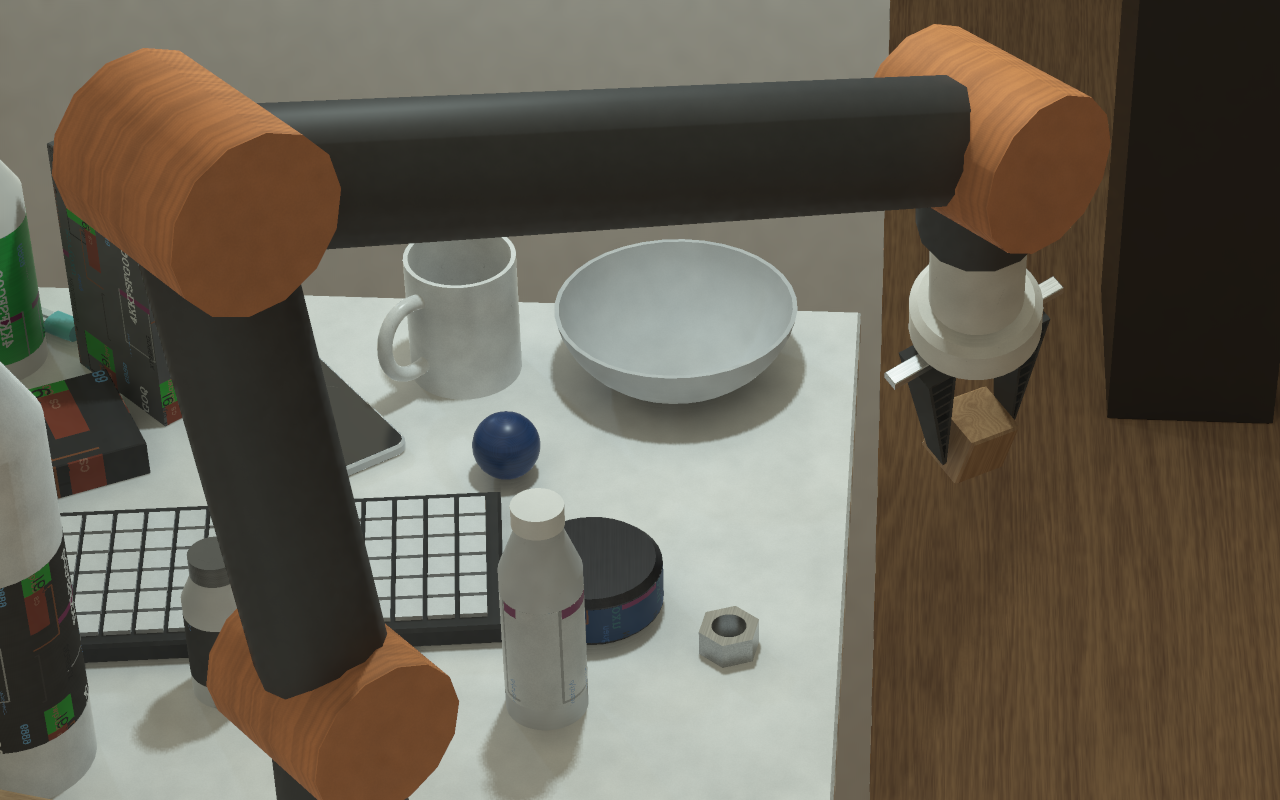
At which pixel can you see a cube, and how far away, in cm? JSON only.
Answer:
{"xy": [977, 435], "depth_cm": 186.3}

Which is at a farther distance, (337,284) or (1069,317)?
(1069,317)

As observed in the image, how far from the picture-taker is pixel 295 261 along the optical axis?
4.622ft

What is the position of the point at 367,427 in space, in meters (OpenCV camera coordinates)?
(-0.174, 0.018, 2.088)

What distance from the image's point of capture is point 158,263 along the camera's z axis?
1.376m

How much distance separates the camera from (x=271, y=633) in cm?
155.4

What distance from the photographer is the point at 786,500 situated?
203.1 centimetres

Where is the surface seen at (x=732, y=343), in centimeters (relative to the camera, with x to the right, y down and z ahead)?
(6.1, -3.7, 215.8)

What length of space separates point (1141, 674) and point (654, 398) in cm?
117.0

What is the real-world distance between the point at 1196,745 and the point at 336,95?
107.0 centimetres

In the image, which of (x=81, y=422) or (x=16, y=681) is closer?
(x=16, y=681)

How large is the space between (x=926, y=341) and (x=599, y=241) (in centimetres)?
82.9

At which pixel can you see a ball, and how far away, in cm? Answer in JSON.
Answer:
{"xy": [506, 445], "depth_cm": 202.6}

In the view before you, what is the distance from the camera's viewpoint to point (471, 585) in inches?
76.59

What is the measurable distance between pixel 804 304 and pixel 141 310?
68.9cm

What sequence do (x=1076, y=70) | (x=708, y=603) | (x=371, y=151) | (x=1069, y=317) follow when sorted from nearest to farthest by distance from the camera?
1. (x=371, y=151)
2. (x=708, y=603)
3. (x=1069, y=317)
4. (x=1076, y=70)

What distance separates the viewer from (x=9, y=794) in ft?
5.782

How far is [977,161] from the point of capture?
1602mm

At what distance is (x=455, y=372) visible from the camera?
211.1 centimetres
